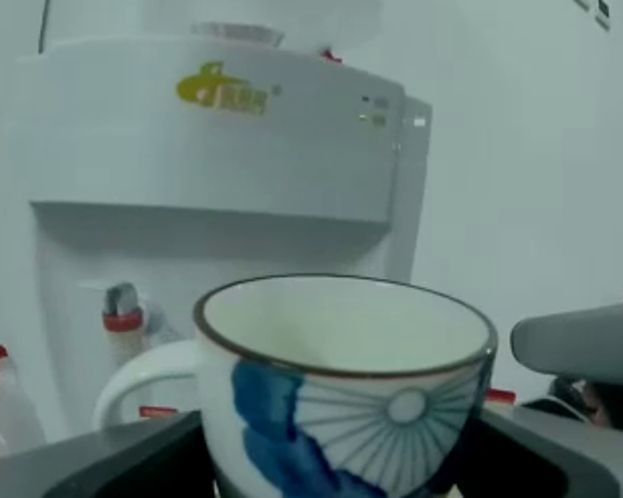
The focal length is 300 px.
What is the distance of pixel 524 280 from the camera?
0.641 m

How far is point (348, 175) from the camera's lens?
0.634 feet

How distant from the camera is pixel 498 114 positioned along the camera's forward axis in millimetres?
537

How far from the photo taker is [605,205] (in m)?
0.693

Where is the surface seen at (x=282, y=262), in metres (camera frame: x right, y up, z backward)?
(-0.022, -0.010, -0.228)

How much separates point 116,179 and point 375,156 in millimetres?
161

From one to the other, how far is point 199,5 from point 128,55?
106mm

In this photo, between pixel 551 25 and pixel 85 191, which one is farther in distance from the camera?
pixel 551 25

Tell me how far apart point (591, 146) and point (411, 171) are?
2.809 ft

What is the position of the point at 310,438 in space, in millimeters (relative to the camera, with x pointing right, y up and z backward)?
(-1, -39, -57)

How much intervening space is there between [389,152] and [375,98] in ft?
0.124

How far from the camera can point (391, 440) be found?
0.183ft

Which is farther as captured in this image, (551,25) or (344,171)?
(551,25)

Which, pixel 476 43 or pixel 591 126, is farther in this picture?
pixel 591 126

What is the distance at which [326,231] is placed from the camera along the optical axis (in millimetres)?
226

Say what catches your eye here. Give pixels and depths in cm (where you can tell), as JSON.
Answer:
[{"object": "water dispenser", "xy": [225, 164]}, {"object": "upright white-and-blue ceramic cup", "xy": [346, 418], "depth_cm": 5.5}]

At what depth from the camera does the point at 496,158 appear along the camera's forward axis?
0.555m

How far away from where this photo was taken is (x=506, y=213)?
23.13 inches
